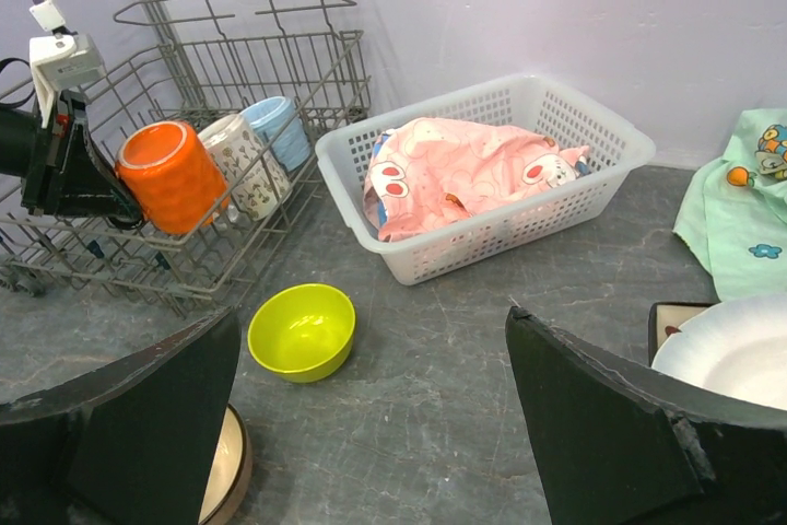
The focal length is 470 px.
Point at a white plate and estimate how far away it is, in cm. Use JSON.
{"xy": [756, 350], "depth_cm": 32.3}
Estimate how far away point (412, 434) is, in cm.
43.9
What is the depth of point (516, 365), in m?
0.140
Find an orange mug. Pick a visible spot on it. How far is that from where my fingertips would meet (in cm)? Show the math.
Where the fingertips would meet: pixel (371, 317), depth ≈ 15.0 cm
Orange mug: pixel (172, 175), depth ≈ 44.1 cm
Forward = object depth - fingertip depth = 44.1 - 15.0 = 29.1 cm
Right of the fingertips ≈ -19.0 cm
Down from the fingertips ≈ -10.0 cm
Straight-line distance = sqrt(forward^2 + right^2 + down^2) = sqrt(29.1^2 + (-19.0)^2 + (-10.0)^2) = 36.2 cm
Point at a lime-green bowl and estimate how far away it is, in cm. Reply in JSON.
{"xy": [300, 333], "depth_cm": 53.1}
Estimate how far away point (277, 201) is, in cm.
62.0
